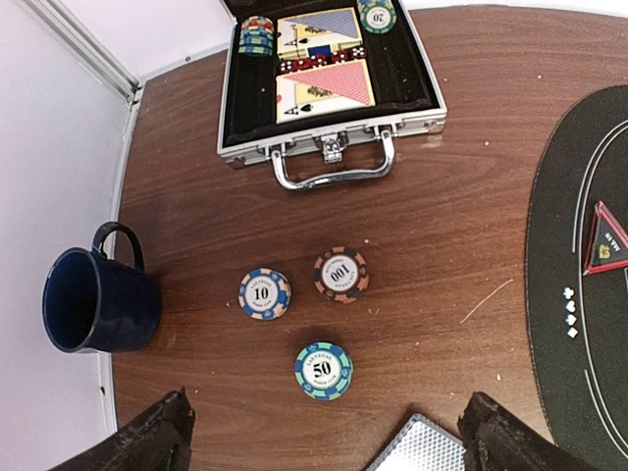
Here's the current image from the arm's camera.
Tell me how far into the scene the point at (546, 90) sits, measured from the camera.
0.266 meters
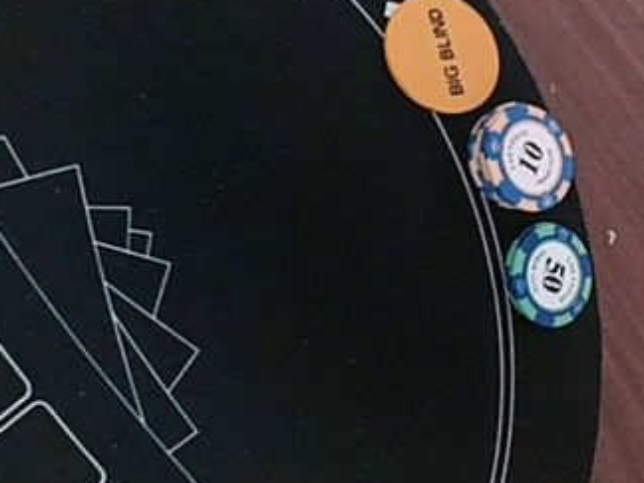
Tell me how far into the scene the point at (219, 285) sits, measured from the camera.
0.214 meters
